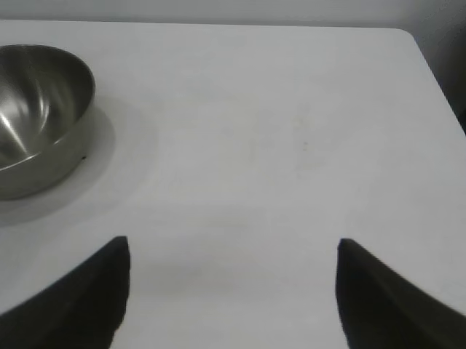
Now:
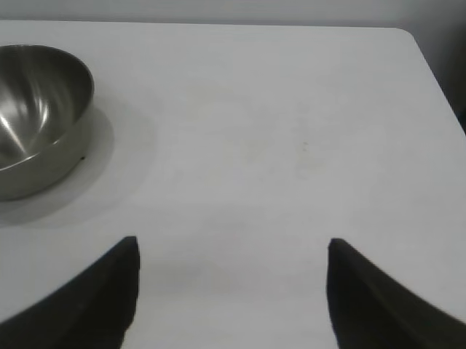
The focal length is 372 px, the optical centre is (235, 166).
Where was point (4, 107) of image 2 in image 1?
[5, 106]
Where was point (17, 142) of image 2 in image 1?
[18, 141]
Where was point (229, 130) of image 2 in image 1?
[230, 130]
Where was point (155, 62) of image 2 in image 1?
[156, 62]
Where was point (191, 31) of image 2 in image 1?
[191, 31]
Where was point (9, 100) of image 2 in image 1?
[10, 100]
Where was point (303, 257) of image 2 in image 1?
[303, 257]
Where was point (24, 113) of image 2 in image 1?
[25, 112]
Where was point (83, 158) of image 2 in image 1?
[84, 157]
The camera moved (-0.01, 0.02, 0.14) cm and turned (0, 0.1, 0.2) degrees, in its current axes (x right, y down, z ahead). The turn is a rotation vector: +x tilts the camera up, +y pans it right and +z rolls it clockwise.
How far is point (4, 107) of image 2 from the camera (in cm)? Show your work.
Match in image 1: (5, 106)
Lens distortion: small
Corrected for the turn = (5, 106) rotated by (0, -0.1, -0.2) degrees = (4, 107)
Shift in x = 4 − 4 = 0 px, too small to triangulate
Depth by eye ≈ 46.1 cm
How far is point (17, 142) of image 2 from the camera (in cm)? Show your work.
Match in image 1: (18, 141)
Lens distortion: small
Corrected for the turn = (18, 141) rotated by (0, -0.1, -0.2) degrees = (17, 142)
Shift in x = 17 − 17 = 0 px, too small to triangulate
Depth by eye ≈ 45.5 cm
